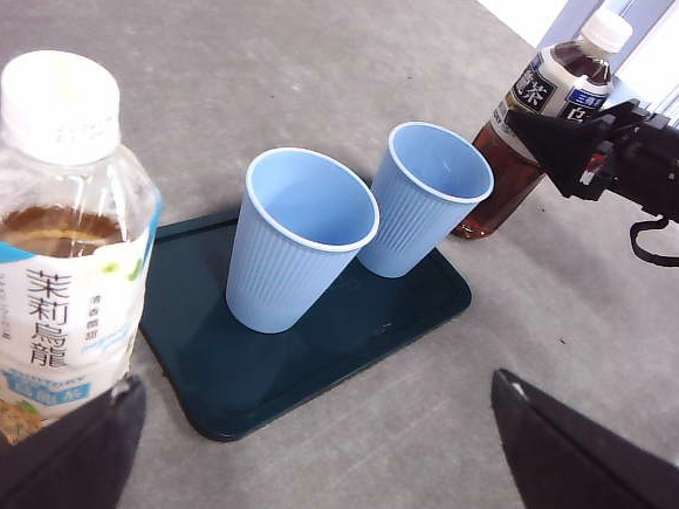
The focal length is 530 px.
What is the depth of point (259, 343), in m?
0.37
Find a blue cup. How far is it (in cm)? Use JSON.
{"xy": [309, 213], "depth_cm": 36.5}
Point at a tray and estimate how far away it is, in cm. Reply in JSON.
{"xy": [237, 377], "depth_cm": 34.4}
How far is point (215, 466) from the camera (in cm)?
30.8
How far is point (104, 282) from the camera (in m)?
0.18
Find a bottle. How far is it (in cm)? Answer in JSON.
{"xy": [57, 206], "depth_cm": 16.2}
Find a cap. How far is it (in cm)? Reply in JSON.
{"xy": [60, 98], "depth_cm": 14.5}
